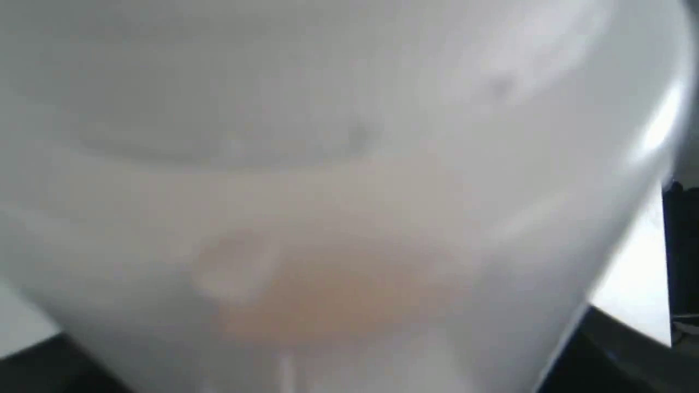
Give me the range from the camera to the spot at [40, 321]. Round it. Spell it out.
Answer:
nine inches
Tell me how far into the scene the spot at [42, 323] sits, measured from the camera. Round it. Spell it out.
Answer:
nine inches
